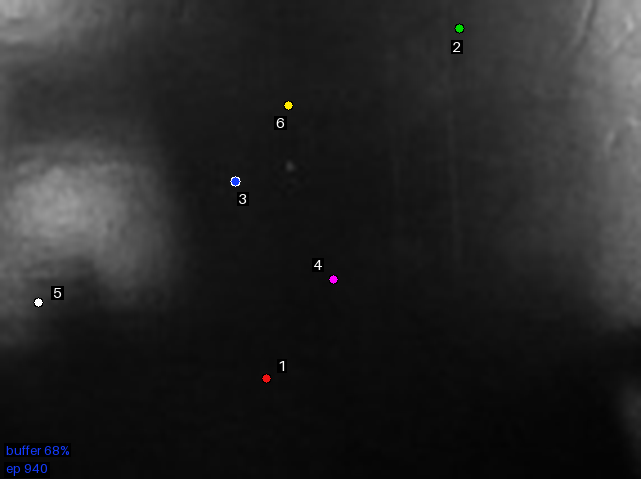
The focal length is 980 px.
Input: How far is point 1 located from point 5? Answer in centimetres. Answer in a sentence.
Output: From point 1 to point 5 it is 1.7 centimeters.
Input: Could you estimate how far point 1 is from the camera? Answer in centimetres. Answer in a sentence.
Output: Point 1 is at a depth of 7.1 centimeters.
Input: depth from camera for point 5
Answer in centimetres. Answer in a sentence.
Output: The scene depth at point 5 is 6.8 centimeters.
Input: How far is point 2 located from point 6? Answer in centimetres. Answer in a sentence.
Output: The straight-line distance between point 2 and point 6 is 1.3 centimeters.
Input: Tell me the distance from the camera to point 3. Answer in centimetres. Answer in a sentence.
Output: Relative to the camera, point 3 sits at a depth of 6.8 centimeters.
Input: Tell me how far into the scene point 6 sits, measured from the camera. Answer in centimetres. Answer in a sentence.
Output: The estimated depth of point 6 from the camera is 6.8 centimeters.
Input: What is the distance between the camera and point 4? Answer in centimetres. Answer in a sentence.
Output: Looking through the camera, point 4 is about 7.0 centimeters away.
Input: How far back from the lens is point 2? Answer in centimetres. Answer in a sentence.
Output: The distance from the camera to point 2 is 6.9 centimeters.
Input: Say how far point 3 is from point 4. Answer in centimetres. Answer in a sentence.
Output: Point 3 and point 4 sit about 1.0 centimeters from each other.
